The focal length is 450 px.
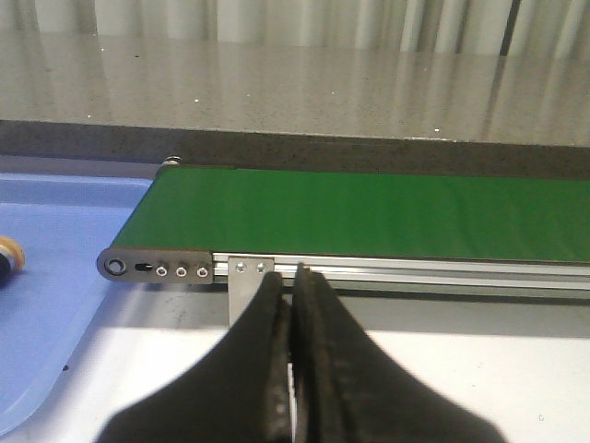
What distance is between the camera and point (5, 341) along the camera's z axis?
0.331 meters

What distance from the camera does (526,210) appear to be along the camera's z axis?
0.402 m

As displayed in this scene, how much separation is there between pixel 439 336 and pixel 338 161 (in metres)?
0.223

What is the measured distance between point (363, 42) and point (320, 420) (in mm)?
1109

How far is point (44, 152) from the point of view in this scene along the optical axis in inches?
19.99

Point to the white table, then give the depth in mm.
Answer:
(479, 389), 316 mm

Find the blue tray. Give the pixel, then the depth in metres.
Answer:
[64, 278], 0.400 metres

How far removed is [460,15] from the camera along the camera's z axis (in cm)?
107.5

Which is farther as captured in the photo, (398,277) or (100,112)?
(100,112)

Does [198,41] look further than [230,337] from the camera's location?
Yes

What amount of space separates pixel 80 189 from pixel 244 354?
1.634 ft

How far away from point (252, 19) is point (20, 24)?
548 millimetres

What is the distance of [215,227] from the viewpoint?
0.358 m

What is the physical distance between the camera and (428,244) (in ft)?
1.139

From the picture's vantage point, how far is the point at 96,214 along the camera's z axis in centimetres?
50.4

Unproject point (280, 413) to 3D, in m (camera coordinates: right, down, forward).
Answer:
(-0.002, 0.033, 0.070)

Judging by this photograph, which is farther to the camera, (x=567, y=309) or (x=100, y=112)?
(x=100, y=112)

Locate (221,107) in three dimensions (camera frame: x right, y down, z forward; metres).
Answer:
(-0.094, -0.118, 0.573)

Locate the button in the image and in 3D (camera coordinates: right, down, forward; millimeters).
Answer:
(5,259), at (-243, 49, 382)

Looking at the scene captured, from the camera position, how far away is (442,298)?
1.312ft
